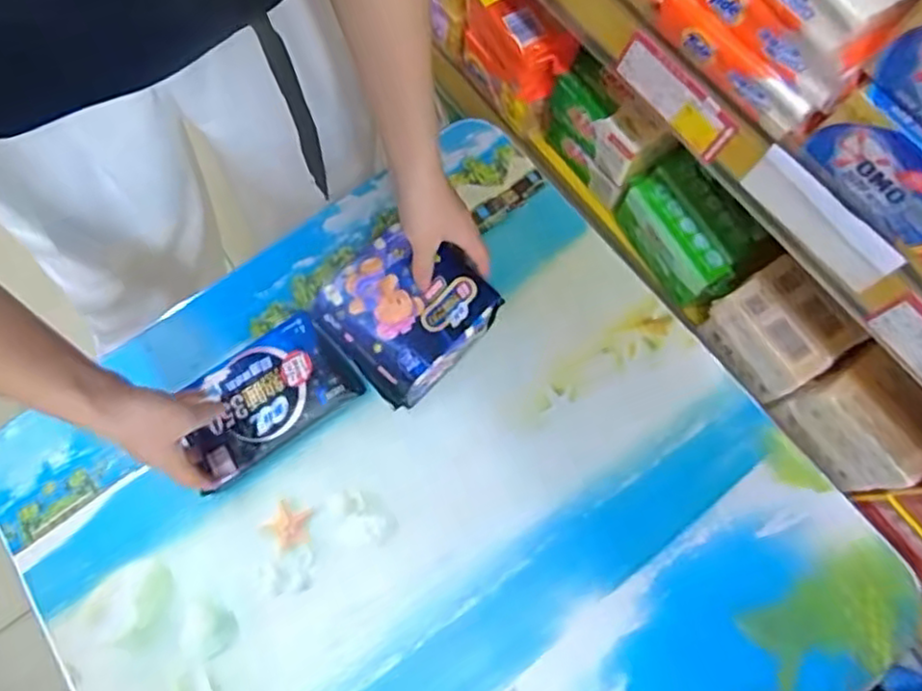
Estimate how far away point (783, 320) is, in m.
0.542
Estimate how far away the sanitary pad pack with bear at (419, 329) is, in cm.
58.0
